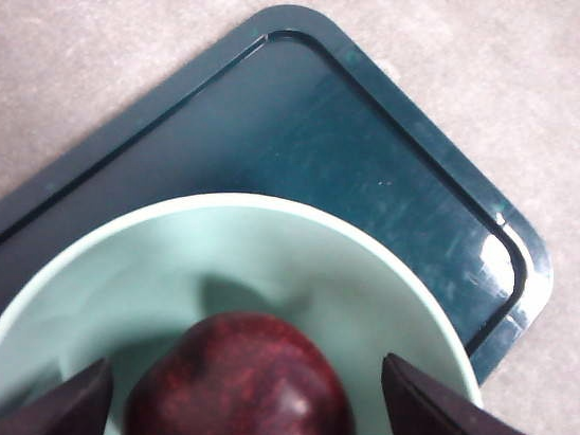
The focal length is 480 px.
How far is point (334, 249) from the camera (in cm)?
12.9
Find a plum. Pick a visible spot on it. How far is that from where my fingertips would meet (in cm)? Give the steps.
Where the fingertips would meet: pixel (253, 370), depth ≈ 12.3 cm
Plum: pixel (239, 416), depth ≈ 10.6 cm
Forward = object depth − fingertip depth = 10.6 − 12.3 = -1.7 cm
Right of the fingertips ≈ -0.3 cm
Down from the fingertips ≈ 0.6 cm
Straight-line distance = √(forward² + right² + down²) = √((-1.7)² + (-0.3)² + 0.6²) = 1.8 cm
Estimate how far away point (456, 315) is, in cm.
18.5
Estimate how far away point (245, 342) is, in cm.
11.6
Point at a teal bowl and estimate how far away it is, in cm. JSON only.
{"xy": [221, 243], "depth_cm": 14.2}
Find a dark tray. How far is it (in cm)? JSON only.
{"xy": [347, 139], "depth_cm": 19.6}
